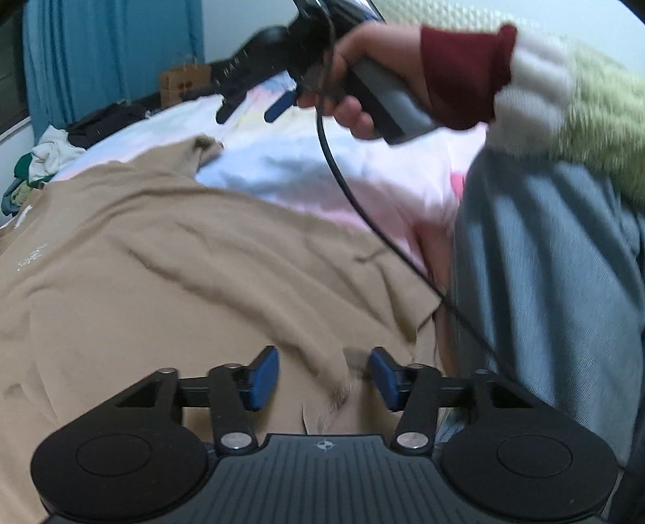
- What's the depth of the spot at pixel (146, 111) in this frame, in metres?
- Looks like 1.106 metres.
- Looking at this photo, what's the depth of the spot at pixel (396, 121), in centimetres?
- That's 19.3 centimetres.
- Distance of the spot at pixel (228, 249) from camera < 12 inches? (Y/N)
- Y
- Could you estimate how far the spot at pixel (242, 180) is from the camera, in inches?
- 13.2 inches.
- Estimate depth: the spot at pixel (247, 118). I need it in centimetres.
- The depth is 53.0 centimetres.
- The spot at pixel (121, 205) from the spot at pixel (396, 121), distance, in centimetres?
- About 28.8 centimetres, straight-line.
